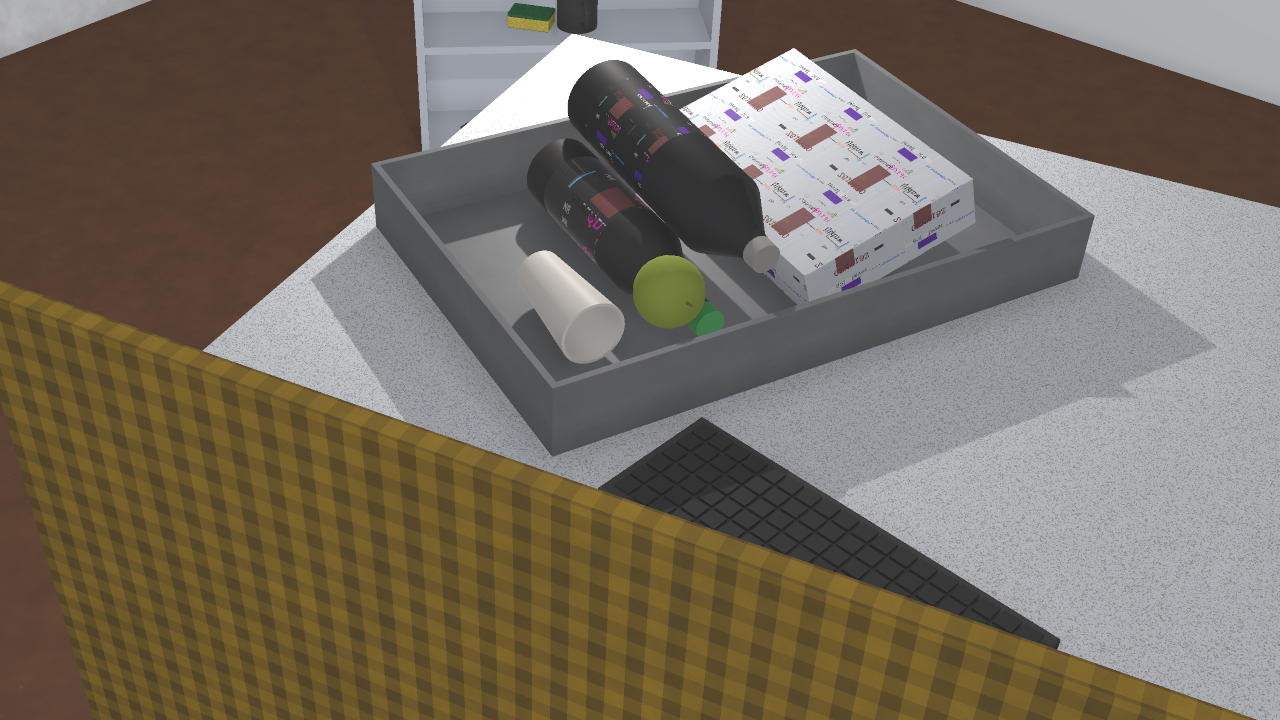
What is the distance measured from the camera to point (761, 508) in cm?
120.6

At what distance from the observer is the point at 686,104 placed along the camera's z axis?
1649mm

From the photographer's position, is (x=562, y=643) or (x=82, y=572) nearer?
(x=562, y=643)

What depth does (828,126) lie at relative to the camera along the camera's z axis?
1542mm

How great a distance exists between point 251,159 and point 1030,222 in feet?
6.929

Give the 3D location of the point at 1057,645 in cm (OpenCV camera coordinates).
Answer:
(31.3, 21.4, 111.6)

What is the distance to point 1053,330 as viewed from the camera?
1444 millimetres

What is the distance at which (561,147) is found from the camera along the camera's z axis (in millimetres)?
1526

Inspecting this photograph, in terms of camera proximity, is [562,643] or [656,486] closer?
[562,643]

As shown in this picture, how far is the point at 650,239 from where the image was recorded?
1.407 m

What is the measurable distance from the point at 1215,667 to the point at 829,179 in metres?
0.602

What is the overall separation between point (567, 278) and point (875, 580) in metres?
0.413

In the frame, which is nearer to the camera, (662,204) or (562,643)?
(562,643)

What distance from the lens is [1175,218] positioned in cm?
161.5

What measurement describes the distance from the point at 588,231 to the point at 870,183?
28.2cm

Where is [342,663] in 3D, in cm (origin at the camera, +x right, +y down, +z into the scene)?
(-23.1, 23.6, 115.8)

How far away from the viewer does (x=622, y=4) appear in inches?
129.57
